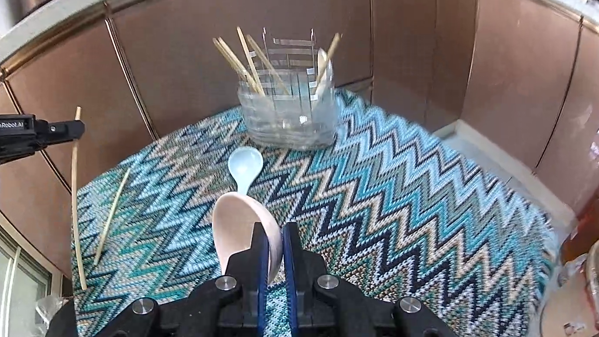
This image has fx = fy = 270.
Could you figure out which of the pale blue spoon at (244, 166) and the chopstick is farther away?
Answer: pale blue spoon
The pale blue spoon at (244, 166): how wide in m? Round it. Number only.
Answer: 0.05
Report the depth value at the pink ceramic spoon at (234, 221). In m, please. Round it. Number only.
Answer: 0.13
